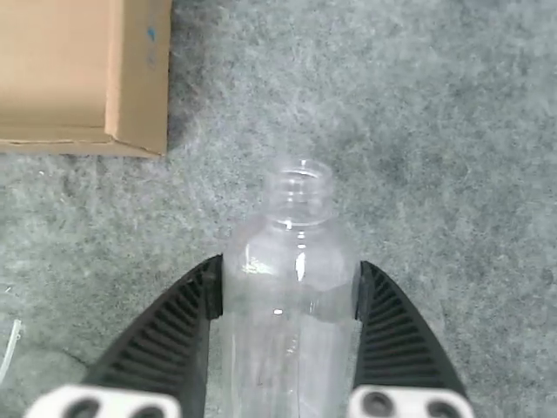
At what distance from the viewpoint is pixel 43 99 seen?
19.4cm

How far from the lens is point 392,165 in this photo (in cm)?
19.2

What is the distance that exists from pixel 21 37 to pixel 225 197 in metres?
0.130

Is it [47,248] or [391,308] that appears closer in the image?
[391,308]

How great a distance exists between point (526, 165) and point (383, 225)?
7.4 centimetres

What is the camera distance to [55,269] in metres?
0.197

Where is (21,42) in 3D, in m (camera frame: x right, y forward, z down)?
(-0.133, 0.195, -0.084)

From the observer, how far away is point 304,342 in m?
0.152

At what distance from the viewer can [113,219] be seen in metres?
0.195

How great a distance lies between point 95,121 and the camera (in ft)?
0.630

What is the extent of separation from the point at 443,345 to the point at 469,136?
0.104 metres

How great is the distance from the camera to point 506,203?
192 mm

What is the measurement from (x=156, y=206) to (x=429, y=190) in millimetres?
135

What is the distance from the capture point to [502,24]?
190mm

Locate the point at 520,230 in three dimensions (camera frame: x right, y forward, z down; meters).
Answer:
(0.113, 0.192, 0.010)

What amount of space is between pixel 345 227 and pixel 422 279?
45 millimetres

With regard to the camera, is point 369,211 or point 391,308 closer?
point 391,308

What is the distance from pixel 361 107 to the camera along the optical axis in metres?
0.191

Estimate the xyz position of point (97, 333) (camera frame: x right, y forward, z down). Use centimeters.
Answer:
(-9.6, 19.8, 6.2)

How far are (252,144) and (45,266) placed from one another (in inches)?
4.73
